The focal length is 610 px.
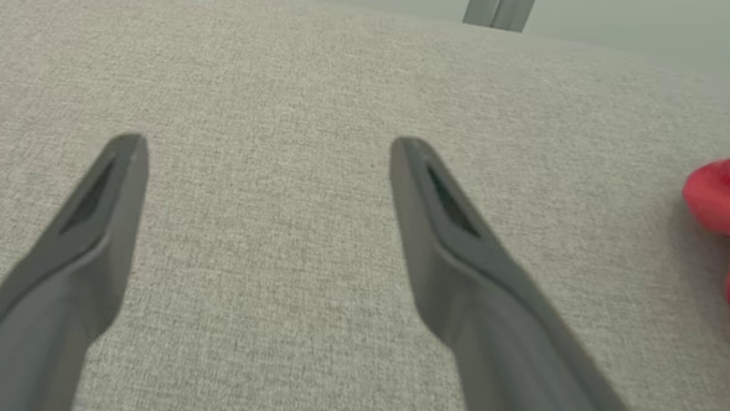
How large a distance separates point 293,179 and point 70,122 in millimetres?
113

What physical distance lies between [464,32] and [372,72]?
121mm

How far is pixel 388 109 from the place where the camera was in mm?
333

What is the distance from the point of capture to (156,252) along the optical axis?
230 millimetres

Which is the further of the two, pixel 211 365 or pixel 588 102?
pixel 588 102

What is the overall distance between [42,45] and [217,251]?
188 mm

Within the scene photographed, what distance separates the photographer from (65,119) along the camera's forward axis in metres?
0.27

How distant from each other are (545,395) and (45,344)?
55 millimetres

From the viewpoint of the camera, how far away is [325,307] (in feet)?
0.76

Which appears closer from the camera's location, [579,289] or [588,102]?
[579,289]

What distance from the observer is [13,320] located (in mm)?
67

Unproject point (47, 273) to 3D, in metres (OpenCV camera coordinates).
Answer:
(-0.040, 0.009, 0.073)

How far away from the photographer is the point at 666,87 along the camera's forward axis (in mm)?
438

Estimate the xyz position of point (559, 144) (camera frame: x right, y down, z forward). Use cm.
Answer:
(10.0, -3.3, 34.2)

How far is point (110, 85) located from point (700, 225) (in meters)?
0.30

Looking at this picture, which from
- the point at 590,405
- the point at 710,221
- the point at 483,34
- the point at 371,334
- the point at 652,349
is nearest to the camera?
the point at 590,405

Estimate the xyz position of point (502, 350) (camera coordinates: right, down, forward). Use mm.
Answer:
(15, 16, 75)

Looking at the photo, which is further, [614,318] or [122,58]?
[122,58]

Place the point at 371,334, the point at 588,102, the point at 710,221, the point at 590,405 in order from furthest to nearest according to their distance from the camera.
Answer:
the point at 588,102, the point at 710,221, the point at 371,334, the point at 590,405

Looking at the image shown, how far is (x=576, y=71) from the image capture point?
0.43 meters

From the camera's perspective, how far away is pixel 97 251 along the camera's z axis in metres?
0.08

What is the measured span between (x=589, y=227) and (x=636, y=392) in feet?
0.26

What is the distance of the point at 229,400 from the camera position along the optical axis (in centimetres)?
20.0
